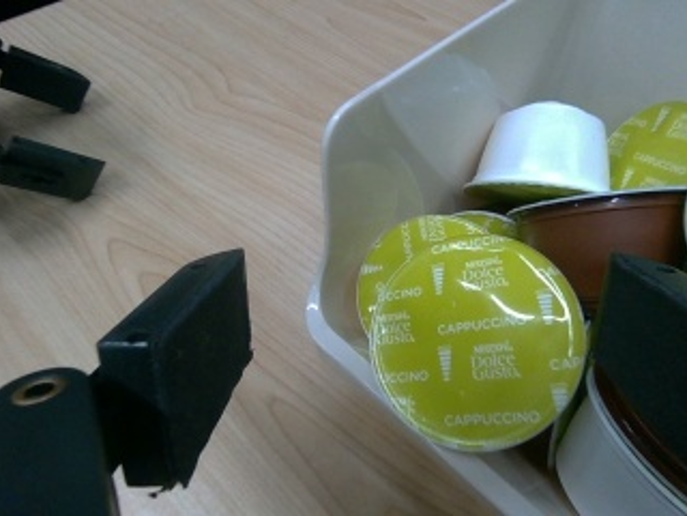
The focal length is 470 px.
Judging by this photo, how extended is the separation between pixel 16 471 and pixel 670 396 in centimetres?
8.9

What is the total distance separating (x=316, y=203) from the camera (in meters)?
0.243

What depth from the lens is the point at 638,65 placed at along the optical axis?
16.0 centimetres

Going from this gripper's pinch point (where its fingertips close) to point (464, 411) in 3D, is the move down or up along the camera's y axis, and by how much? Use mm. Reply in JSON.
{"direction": "down", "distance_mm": 28}

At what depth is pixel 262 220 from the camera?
0.237m

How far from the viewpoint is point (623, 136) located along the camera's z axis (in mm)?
161

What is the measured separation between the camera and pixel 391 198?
0.479ft

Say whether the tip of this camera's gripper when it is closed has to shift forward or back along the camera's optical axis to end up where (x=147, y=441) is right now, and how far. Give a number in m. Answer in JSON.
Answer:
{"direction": "back", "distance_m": 0.044}

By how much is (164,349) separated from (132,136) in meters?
0.250

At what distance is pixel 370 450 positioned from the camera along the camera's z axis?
0.556 feet

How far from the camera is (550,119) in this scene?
147mm

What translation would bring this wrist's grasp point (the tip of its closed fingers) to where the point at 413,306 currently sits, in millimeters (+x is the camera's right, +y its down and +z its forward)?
(2, 4, 10)

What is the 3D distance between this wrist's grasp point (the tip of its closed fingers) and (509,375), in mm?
30

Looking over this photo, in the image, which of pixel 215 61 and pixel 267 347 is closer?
pixel 267 347

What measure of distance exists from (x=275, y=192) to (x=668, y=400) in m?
0.206

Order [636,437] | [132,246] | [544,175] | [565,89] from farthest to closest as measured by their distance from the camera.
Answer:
[132,246]
[565,89]
[544,175]
[636,437]

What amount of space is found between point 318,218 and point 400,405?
0.136 m

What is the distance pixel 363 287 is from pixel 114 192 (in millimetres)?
171

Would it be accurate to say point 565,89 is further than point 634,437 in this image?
Yes

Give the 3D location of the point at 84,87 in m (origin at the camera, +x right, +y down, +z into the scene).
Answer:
(-0.152, -0.101, 0.284)

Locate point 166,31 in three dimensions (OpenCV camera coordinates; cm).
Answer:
(-12.9, -16.6, 34.9)

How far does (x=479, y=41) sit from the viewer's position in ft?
0.436

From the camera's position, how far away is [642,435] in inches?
3.97

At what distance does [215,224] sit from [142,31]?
0.205m

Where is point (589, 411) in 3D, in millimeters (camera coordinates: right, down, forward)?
(61, 38, 111)

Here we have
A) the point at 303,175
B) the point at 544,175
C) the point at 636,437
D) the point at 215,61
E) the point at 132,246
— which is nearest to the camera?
the point at 636,437
